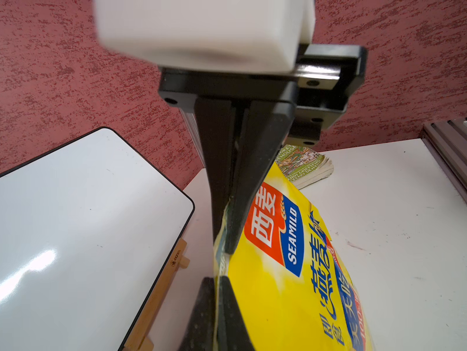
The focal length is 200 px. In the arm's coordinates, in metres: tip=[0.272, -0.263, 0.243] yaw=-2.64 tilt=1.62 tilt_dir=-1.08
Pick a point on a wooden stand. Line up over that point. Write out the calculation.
Wooden stand: at (134, 339)
Where the gripper would land: below the image
Error right in the image: about -0.199 m
Error up in the image: about 0.105 m
Image right, in the arm's axes = (cos(yaw), sin(yaw)) = (cos(-2.64), sin(-2.64)) = (-0.877, -0.481)
Image up, in the arm's axes = (-sin(yaw), cos(yaw)) = (0.481, -0.877)
Move = error right * image right + error up * image up = -0.199 * (-0.877, -0.481) + 0.105 * (0.481, -0.877) = (0.225, 0.004) m
Target = tip + move = (0.272, -0.263) + (0.225, 0.004) = (0.497, -0.259) m
Length of the move = sqrt(0.225^2 + 0.004^2) = 0.225 m
Lined up already (within 0.02 m)? 0.225 >= 0.02, so no
